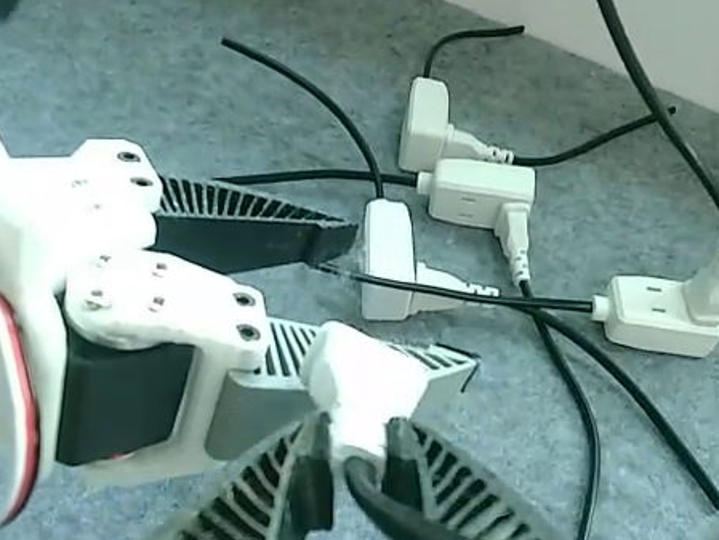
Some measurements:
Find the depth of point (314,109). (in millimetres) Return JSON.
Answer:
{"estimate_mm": 438}
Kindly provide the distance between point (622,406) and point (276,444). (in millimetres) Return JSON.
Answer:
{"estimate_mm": 256}
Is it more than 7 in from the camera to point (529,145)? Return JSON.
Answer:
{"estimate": true}
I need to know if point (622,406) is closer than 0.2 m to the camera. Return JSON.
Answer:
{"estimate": false}
